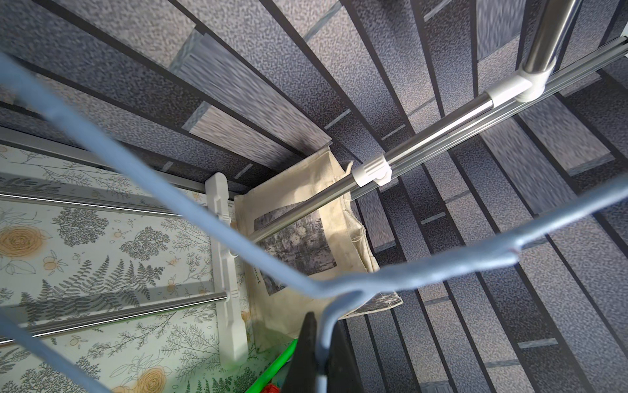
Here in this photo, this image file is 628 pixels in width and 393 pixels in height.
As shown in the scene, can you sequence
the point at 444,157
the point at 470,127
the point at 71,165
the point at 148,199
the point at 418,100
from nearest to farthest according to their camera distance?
the point at 71,165 → the point at 148,199 → the point at 418,100 → the point at 470,127 → the point at 444,157

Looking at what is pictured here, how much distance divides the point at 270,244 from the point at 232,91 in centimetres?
29.3

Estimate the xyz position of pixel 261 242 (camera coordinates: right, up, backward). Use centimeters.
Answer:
(-12.4, -9.8, -48.7)

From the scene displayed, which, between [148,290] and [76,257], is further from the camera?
[148,290]

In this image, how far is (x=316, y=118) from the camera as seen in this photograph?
1.626 ft

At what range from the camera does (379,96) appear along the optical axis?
0.490 metres

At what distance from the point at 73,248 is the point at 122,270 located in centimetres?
6.8

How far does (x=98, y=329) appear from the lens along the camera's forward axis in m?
0.307

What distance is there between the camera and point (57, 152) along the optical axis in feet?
1.172

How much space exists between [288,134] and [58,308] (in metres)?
0.445

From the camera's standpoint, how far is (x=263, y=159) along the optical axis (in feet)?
1.842

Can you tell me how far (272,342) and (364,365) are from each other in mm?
391

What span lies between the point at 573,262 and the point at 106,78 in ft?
3.067

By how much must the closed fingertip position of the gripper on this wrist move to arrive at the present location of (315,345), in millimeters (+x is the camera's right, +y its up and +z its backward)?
(-1, 3, 21)

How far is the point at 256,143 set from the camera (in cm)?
51.1

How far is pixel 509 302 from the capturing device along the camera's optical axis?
53.5cm

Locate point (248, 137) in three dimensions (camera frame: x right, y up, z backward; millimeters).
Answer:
(-153, 120, -488)

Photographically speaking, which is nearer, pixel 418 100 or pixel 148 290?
pixel 148 290

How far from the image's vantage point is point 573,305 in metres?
0.476

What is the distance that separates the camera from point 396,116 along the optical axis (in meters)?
0.562

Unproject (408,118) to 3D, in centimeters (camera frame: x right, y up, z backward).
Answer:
(23.7, 18.8, -57.9)

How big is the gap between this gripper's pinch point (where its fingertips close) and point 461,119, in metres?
0.280

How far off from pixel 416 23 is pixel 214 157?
0.468m

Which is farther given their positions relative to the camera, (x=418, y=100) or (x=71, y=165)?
(x=418, y=100)

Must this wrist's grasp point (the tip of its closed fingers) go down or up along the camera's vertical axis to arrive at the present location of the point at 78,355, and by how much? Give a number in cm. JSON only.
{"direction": "down", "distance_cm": 14.3}

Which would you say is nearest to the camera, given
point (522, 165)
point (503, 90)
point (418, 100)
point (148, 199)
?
point (503, 90)

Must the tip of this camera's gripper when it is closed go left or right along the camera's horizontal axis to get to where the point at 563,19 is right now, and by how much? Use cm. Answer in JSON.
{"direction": "right", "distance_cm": 19.5}
